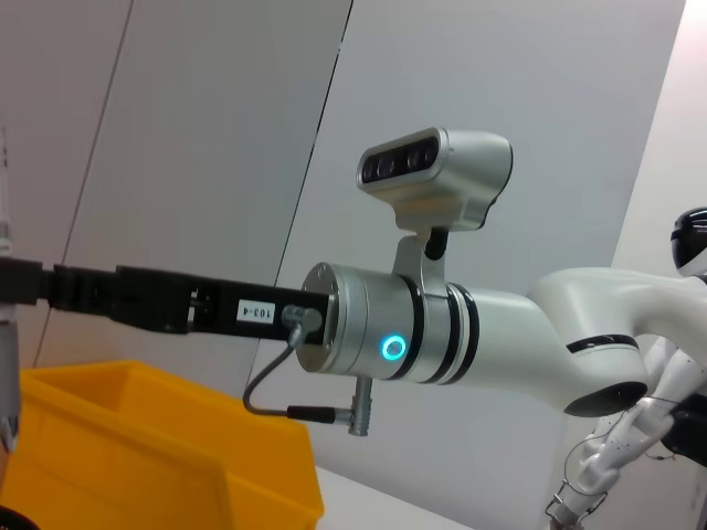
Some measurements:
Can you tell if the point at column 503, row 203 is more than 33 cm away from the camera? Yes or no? yes
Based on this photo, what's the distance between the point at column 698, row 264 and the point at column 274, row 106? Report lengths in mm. A straight line from the point at column 698, row 264 to the point at column 274, row 106 would be 1558 mm long.
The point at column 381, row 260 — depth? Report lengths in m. The distance from the camera to the point at column 381, row 260 is 0.863 m.
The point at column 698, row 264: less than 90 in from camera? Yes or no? yes
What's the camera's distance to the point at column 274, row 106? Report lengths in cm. Looking through the camera, the point at column 274, row 106 is about 76.7 cm away.
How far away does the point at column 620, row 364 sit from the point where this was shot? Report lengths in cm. The depth of the point at column 620, row 364 is 39.6 cm.
